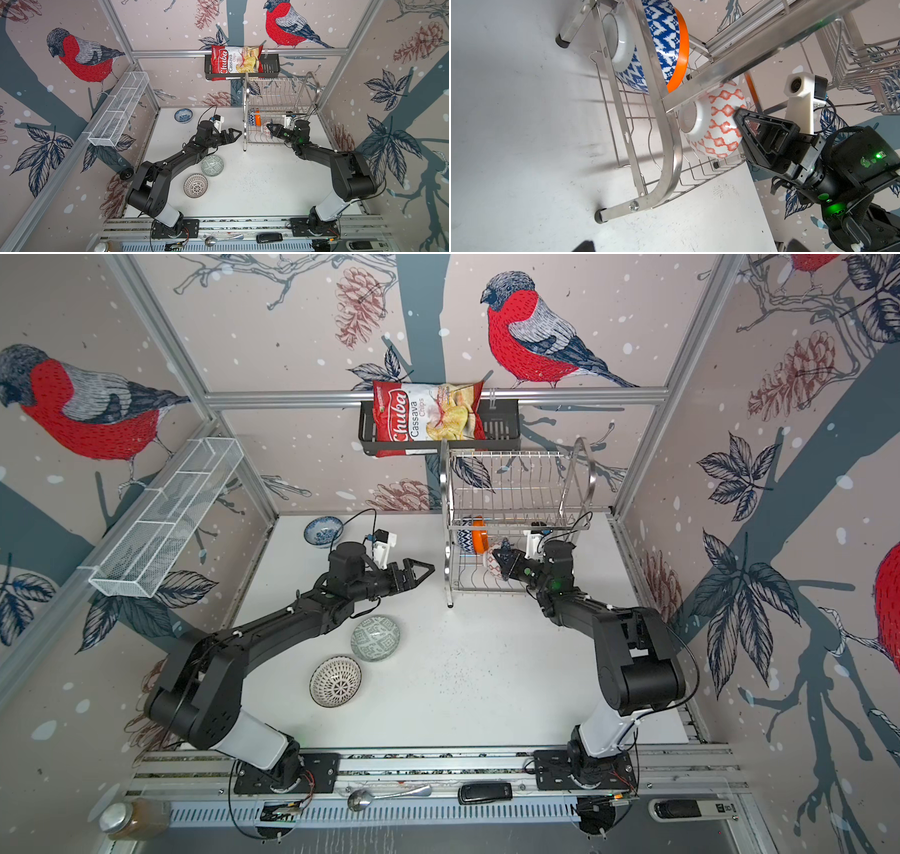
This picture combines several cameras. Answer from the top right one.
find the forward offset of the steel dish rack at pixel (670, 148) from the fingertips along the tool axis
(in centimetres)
7.7cm in the pointing direction.

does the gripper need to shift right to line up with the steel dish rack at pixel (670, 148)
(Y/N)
N

